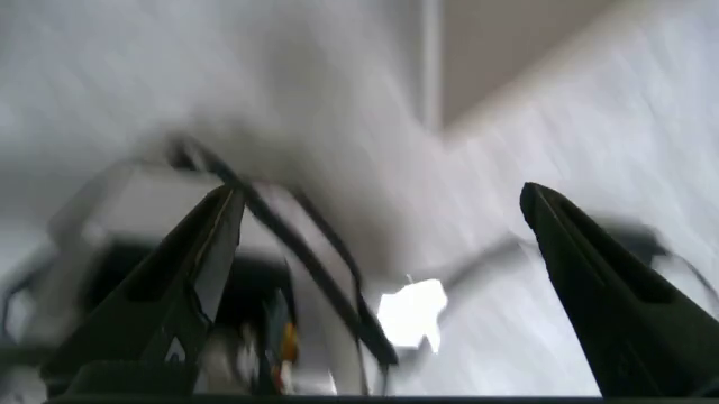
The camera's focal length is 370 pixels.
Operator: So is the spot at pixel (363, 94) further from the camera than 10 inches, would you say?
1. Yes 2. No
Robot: 1.
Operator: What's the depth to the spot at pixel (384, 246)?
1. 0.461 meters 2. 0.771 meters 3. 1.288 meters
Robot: 2.
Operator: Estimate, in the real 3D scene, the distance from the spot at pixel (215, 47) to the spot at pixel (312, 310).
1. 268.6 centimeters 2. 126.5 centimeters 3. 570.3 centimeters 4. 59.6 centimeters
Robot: 4.
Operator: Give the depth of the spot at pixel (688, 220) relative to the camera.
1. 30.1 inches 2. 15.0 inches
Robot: 1.
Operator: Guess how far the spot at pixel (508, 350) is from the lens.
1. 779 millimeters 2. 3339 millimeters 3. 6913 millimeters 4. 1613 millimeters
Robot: 1.
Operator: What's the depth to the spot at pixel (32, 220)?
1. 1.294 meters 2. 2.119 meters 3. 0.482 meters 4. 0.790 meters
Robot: 4.
